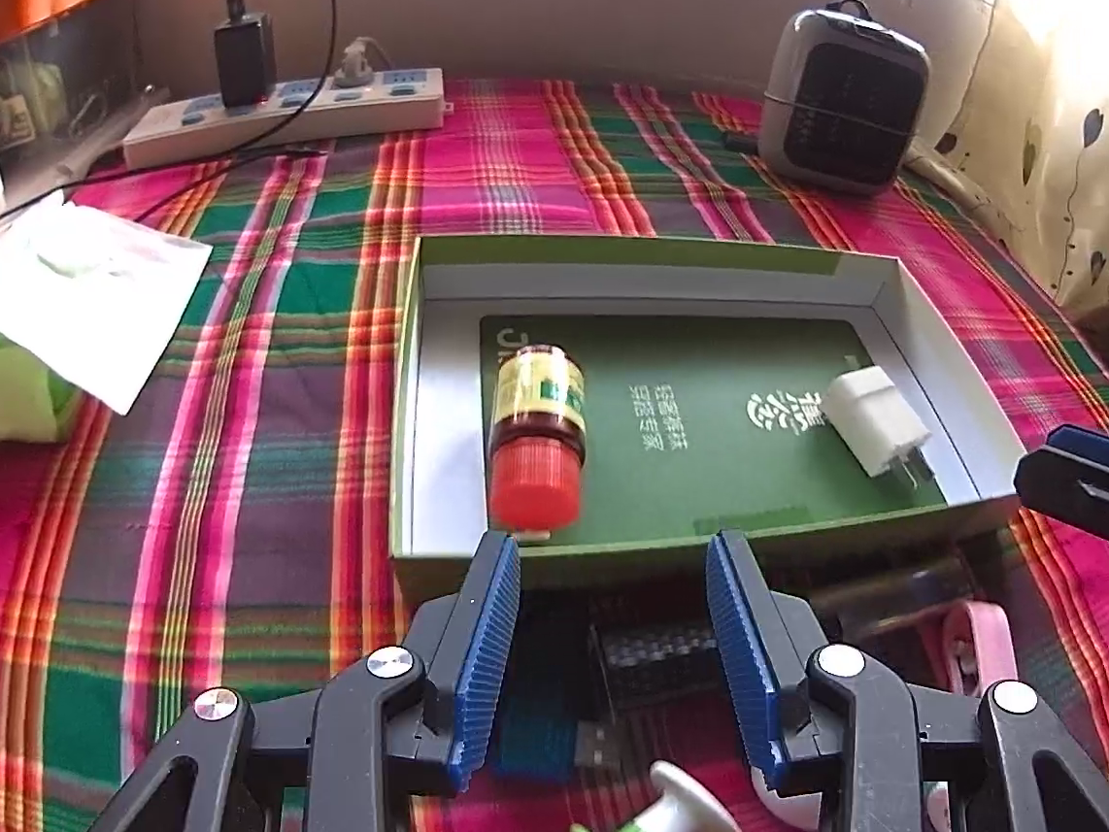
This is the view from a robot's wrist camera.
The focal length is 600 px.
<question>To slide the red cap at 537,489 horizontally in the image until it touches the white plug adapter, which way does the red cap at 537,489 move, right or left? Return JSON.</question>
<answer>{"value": "right"}</answer>
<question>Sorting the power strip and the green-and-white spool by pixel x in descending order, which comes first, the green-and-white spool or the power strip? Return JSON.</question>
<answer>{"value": "the green-and-white spool"}</answer>
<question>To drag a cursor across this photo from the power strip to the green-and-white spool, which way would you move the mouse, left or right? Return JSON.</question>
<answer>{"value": "right"}</answer>
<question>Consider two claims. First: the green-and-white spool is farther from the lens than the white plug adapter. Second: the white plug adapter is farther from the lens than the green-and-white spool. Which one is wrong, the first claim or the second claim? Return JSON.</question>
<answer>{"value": "the first claim"}</answer>
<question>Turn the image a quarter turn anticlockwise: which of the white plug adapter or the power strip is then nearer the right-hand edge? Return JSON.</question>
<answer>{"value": "the white plug adapter"}</answer>
